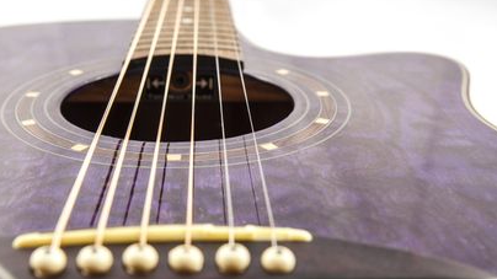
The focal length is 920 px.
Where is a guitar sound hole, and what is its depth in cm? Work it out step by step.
Location: (178, 103)
Opposite edges: (60, 106), (292, 101)
Size in the image = √((292 − 60)² + (106 − 101)²) = 232 px
True size ≈ 9.6 cm
Depth = focal length × true size / size in the image = 920 × 9.6 / 232 = 38.1 cm
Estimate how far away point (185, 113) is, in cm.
38.8
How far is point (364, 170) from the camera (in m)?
0.289
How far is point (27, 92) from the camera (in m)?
0.347
